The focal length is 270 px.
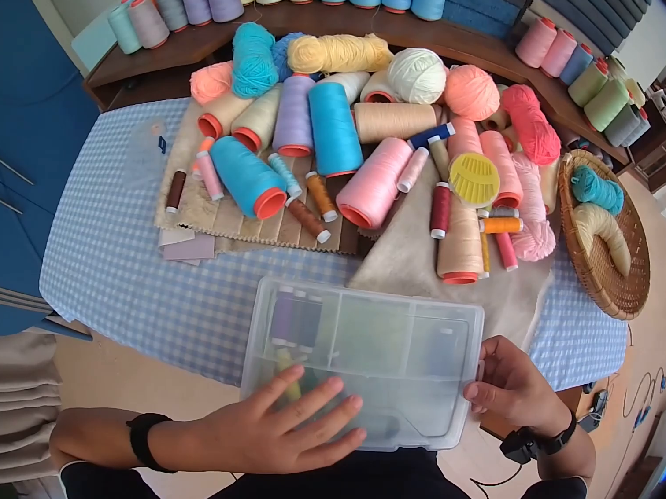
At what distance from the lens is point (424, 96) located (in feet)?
0.925

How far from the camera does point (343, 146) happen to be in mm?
287

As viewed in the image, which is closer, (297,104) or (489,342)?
(489,342)

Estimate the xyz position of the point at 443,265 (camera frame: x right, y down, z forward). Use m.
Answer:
(0.119, 0.018, 0.276)

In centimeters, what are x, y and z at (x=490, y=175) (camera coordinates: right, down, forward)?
(18.0, -8.2, 26.4)

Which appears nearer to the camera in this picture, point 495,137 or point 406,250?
point 406,250

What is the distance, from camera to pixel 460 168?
0.273 meters

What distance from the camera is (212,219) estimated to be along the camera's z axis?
0.297 metres

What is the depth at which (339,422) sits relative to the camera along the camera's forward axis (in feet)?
0.635

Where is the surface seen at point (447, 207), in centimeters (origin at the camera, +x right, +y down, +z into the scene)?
(12.5, -4.5, 27.6)

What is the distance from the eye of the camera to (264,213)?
0.284 metres

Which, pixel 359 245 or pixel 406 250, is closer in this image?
pixel 406 250

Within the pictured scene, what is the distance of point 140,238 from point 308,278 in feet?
0.816

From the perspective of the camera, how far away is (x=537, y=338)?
0.945 ft

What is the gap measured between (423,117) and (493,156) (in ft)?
0.340

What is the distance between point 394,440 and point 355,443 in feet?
0.154

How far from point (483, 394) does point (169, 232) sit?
0.397 metres

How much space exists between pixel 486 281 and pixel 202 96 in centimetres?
44.7

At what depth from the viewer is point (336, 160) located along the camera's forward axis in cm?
29.2

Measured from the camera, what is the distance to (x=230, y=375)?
27.7cm

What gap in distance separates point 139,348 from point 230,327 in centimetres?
14.6
